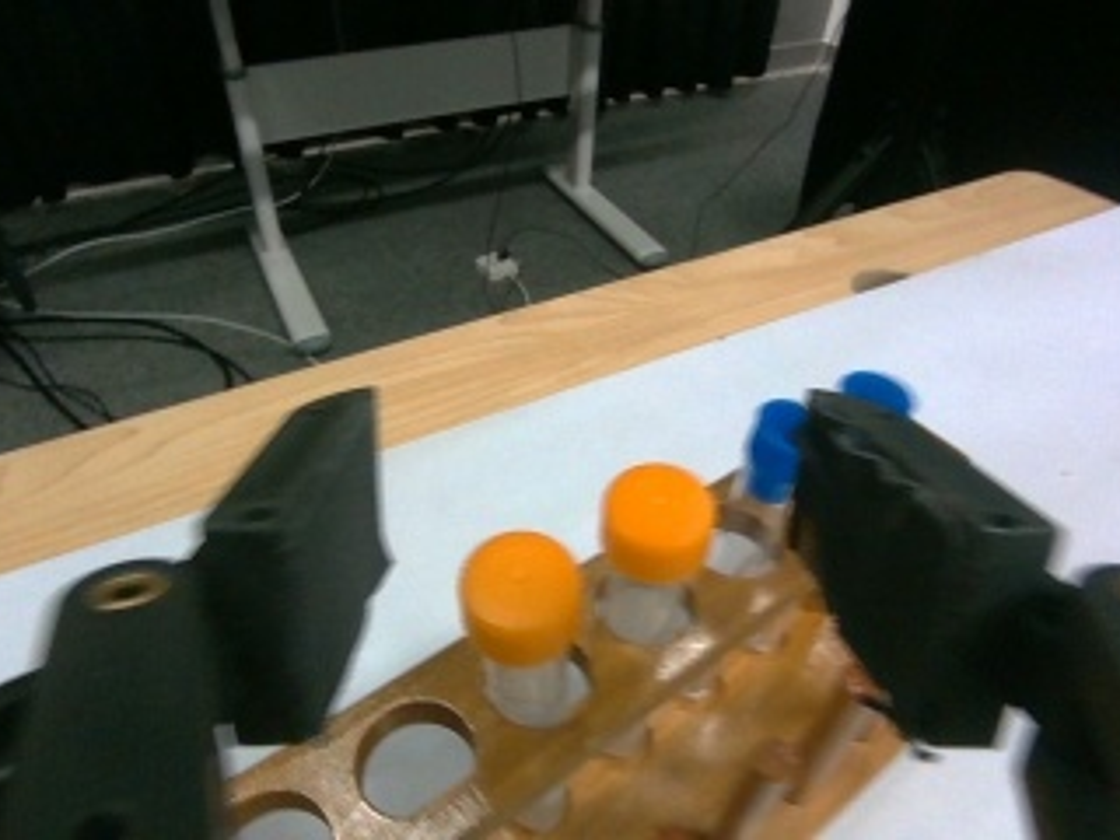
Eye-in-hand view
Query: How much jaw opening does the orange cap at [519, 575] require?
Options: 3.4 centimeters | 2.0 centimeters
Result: 2.0 centimeters
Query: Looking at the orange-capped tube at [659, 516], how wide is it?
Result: 1.8 centimeters.
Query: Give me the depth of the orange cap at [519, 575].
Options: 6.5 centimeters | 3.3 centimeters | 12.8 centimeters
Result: 12.8 centimeters
